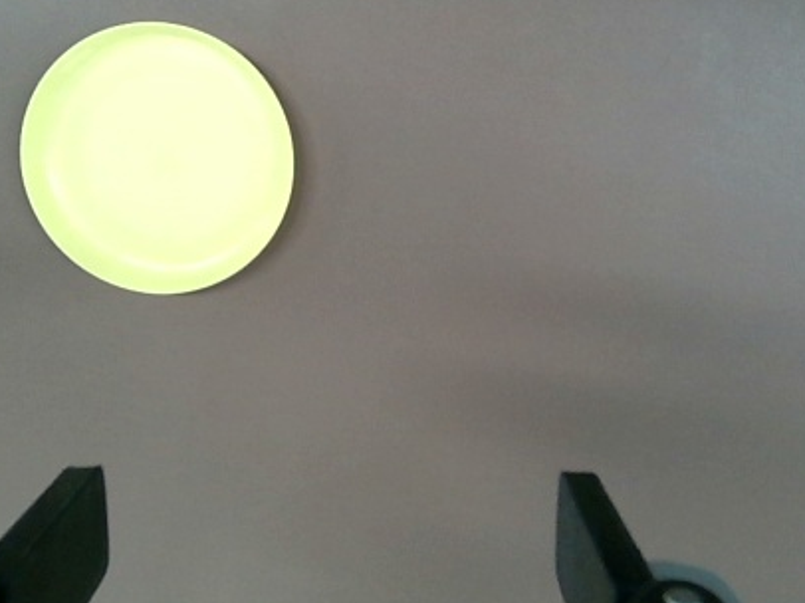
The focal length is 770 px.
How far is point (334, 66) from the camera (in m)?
0.520
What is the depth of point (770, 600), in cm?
57.9
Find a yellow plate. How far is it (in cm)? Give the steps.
Location: (155, 133)
Opposite edges: (20, 157), (292, 157)
Size in the image = 292 − 20 = 272 px
Physical size ≈ 18.4 cm
Depth = focal length × physical size / size in the image = 770 × 18.4 / 272 = 52.1 cm
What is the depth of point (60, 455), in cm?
56.0
